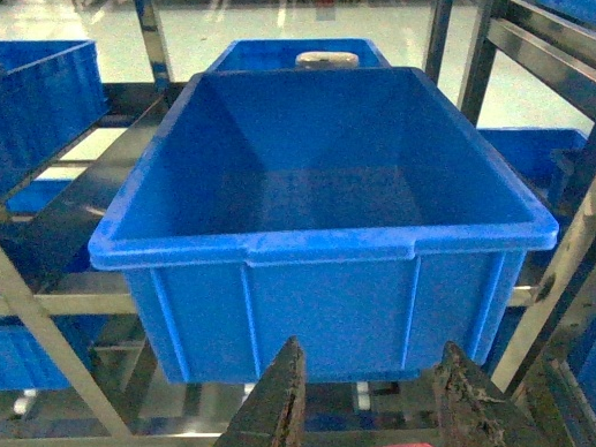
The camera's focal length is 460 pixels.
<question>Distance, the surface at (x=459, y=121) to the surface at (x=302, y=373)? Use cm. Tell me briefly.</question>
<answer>I get 50.9cm.</answer>
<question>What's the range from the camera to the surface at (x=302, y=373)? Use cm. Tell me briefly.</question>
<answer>I'd estimate 8.8cm.</answer>
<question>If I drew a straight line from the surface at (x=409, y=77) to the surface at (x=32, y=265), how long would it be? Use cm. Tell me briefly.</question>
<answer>Around 60.6cm, point to point.</answer>
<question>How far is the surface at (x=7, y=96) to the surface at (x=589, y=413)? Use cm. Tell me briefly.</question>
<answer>Close to 113.4cm.</answer>
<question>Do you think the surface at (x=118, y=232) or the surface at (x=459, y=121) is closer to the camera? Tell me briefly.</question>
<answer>The nearer one is the surface at (x=118, y=232).</answer>
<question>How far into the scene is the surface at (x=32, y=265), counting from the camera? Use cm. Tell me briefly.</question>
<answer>The depth is 58.5cm.</answer>
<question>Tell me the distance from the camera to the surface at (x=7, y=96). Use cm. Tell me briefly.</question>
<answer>79.9cm, roughly.</answer>
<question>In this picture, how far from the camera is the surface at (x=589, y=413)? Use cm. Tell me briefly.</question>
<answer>About 75.8cm from the camera.</answer>
